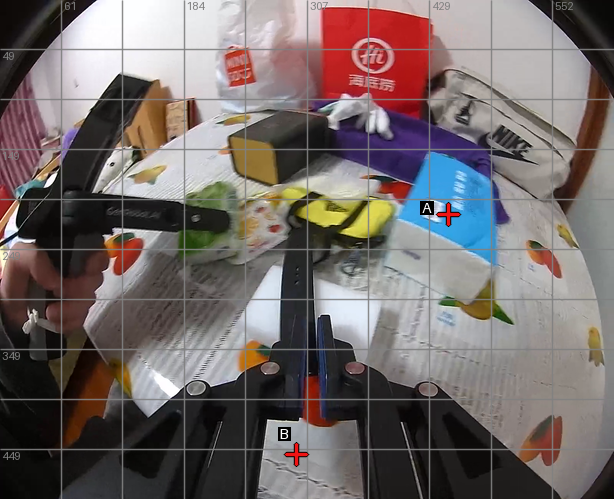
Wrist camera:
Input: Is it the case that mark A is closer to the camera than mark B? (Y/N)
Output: N
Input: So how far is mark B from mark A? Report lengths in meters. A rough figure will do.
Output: About 0.20 meters
